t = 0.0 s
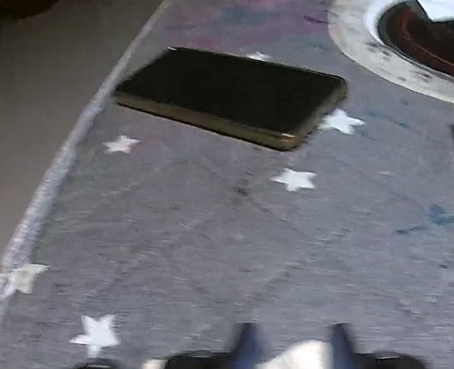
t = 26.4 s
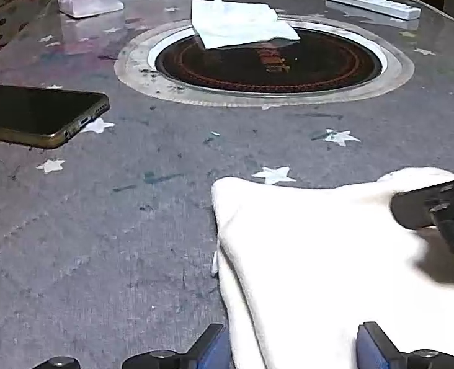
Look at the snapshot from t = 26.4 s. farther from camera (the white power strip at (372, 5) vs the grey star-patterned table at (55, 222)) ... The white power strip.
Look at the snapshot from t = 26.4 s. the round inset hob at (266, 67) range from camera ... 0.448 meters.
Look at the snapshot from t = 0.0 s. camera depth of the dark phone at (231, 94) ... 0.305 meters.
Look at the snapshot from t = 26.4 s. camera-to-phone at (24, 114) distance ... 0.353 meters.
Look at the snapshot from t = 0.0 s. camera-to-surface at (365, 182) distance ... 0.231 meters.
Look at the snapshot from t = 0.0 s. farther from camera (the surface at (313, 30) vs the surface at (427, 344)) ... The surface at (313, 30).
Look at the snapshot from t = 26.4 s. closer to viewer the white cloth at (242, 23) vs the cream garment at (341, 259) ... The cream garment.
